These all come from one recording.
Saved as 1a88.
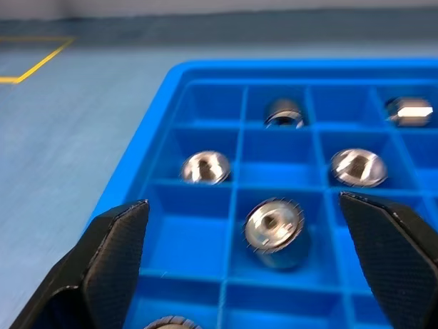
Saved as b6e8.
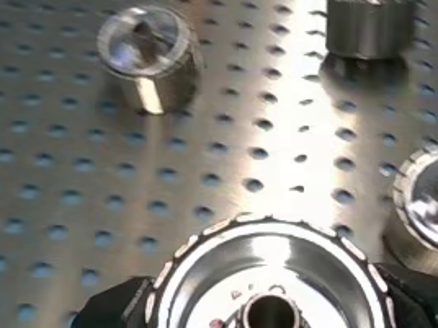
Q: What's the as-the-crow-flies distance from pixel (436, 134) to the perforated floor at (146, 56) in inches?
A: About 4.4 inches.
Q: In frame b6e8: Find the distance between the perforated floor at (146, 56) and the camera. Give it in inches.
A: About 9.7 inches.
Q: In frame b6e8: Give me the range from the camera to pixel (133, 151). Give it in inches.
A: About 9.3 inches.
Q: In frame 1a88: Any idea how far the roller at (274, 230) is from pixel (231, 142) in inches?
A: About 3.4 inches.
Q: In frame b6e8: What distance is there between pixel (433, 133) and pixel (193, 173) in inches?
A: About 3.6 inches.
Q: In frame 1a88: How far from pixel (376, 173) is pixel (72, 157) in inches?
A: About 10.4 inches.
